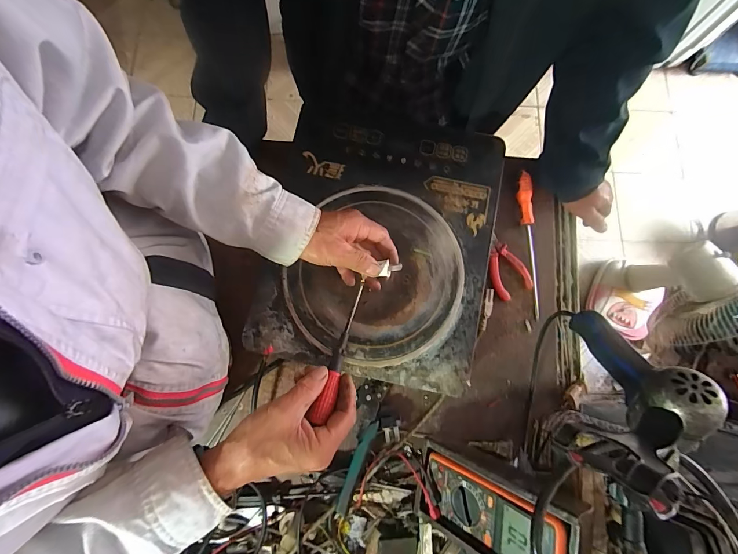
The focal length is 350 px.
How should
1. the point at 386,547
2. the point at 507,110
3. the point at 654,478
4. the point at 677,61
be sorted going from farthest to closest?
the point at 677,61 → the point at 507,110 → the point at 386,547 → the point at 654,478

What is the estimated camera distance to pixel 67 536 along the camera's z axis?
10.52 inches

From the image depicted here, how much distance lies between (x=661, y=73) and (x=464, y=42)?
1.60 meters

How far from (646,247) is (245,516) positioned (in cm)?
162.9

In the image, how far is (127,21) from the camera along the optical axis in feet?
4.41

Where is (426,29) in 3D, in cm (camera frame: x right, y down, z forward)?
(7.4, -32.2, 45.0)

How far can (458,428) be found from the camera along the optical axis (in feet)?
1.82

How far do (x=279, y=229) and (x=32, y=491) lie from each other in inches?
10.03

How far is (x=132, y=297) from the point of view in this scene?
0.919 feet

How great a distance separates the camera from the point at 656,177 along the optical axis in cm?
139.6

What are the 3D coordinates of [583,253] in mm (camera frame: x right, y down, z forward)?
(861, -97, 1430)

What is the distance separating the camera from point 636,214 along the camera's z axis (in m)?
1.43

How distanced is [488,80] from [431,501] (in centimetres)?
59.3

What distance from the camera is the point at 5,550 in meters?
0.23

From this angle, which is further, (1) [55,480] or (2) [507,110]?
(2) [507,110]

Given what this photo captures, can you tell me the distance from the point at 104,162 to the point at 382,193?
327 millimetres

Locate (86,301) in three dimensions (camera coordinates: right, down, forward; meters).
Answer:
(-0.186, 0.016, 0.226)

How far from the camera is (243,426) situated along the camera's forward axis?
0.31 metres

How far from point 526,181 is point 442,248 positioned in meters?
0.20

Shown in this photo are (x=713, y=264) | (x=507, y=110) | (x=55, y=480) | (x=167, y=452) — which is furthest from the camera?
(x=713, y=264)

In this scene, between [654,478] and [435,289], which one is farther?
[435,289]

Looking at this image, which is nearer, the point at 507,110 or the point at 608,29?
the point at 608,29

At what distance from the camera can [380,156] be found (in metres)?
0.52
